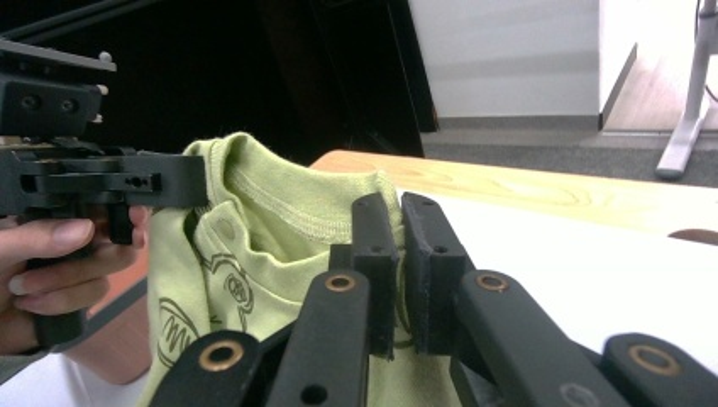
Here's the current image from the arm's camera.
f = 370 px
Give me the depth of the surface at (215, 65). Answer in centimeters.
~123.4 cm

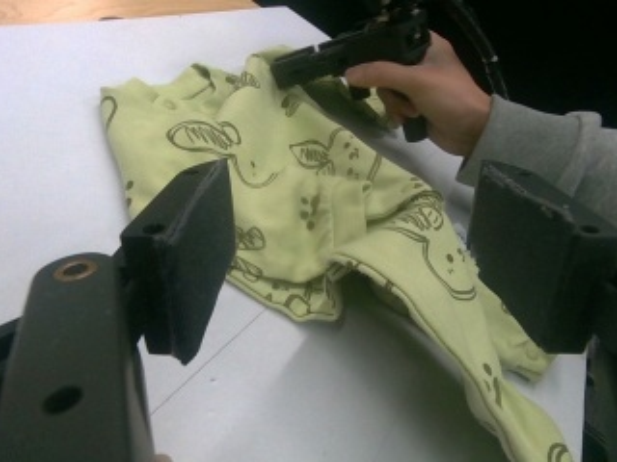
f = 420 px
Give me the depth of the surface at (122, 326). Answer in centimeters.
~6.3 cm

